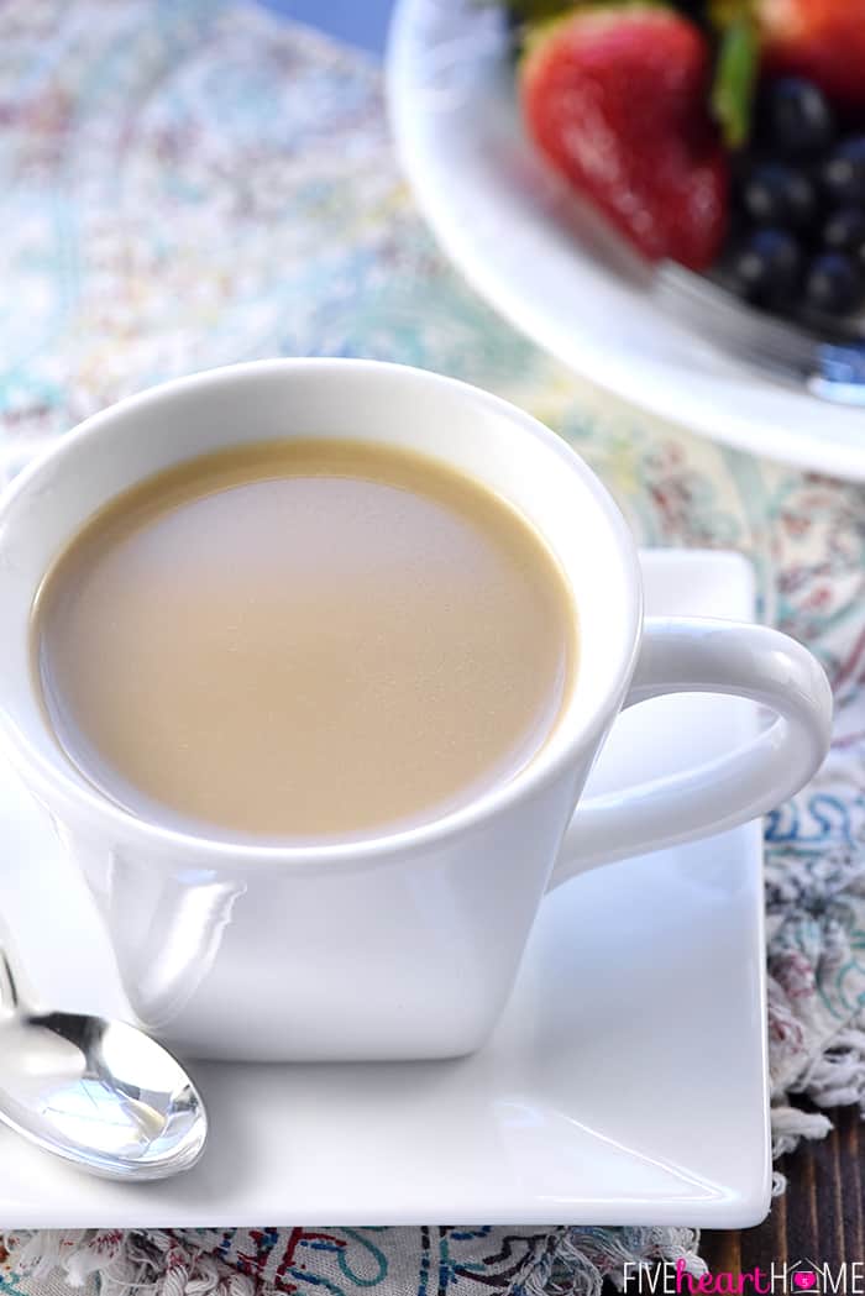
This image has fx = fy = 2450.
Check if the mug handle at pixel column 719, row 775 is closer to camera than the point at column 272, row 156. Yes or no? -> yes
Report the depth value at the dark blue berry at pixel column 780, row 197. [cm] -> 44.7
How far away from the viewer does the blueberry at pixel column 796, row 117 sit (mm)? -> 450
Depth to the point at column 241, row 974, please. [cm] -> 29.8
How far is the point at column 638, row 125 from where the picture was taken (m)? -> 0.456
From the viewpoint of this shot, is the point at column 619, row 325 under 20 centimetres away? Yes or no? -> no
